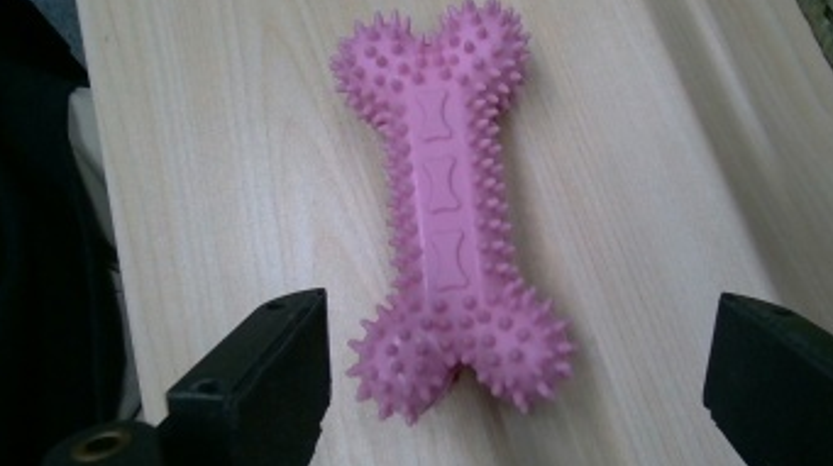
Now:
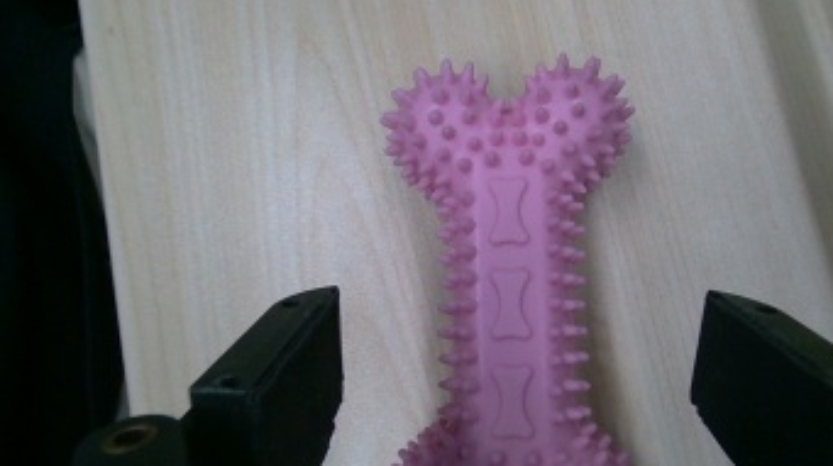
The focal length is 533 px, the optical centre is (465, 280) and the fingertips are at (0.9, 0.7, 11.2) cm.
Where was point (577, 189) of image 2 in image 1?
[490, 97]
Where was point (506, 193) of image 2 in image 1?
[431, 102]
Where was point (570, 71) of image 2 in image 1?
[475, 9]
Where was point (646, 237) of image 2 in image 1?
[560, 146]
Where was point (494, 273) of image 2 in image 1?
[426, 163]
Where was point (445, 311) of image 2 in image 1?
[390, 205]
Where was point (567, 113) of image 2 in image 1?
[474, 36]
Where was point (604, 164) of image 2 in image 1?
[511, 78]
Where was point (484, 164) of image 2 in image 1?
[412, 83]
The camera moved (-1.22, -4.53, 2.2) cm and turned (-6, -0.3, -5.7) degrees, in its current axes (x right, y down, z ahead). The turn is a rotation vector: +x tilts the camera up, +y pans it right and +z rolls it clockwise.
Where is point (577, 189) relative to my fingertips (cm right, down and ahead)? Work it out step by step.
In image 1: (490, 97)
Lens distortion: small
With the camera's turn undone = (490, 97) rotated by (6, 0.3, 5.7) degrees = (516, 36)
Disparity in y = 36 − 189 = -153 px
Pixels from centre = 36 − 280 = -244 px
Depth = (focal length × move down − pixels from centre × move ahead) / disparity = (533 × (-4.53) − (-244) × 2.2) / (-153) = (-2414.49 − (-536.8)) / (-153) = -1877.69 / (-153) = 12.3 cm
Right of the camera = (x − centre x) × depth / focal length = (577 − 465) × 12.3 / 533 = 2.6 cm
Down from the camera = (y − centre y) × depth / focal length = (189 − 280) × 12.3 / 533 = -2.1 cm
Offset = (right, down, depth) − fingertips = (2.6, -2.1, 12.3) − (0.9, 0.7, 11.2) = (1.7, -2.8, 1.1) cm
Between the fingers? no
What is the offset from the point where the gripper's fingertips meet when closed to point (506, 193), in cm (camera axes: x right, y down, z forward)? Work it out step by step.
In image 1: (431, 102)
Lens distortion: small
With the camera's turn undone = (431, 102) rotated by (6, 0.3, 5.7) degrees = (454, 35)
Disparity in y = 35 − 193 = -158 px
Pixels from centre = 35 − 280 = -245 px
Depth = (focal length × move down − pixels from centre × move ahead) / disparity = (533 × (-4.53) − (-245) × 2.2) / (-158) = (-2414.49 − (-539)) / (-158) = -1875.49 / (-158) = 11.9 cm
Right of the camera = (x − centre x) × depth / focal length = (506 − 465) × 11.9 / 533 = 0.9 cm
Down from the camera = (y − centre y) × depth / focal length = (193 − 280) × 11.9 / 533 = -1.9 cm
Offset = (right, down, depth) − fingertips = (0.9, -1.9, 11.9) − (0.9, 0.7, 11.2) = (0.0, -2.6, 0.7) cm
Between the fingers? no
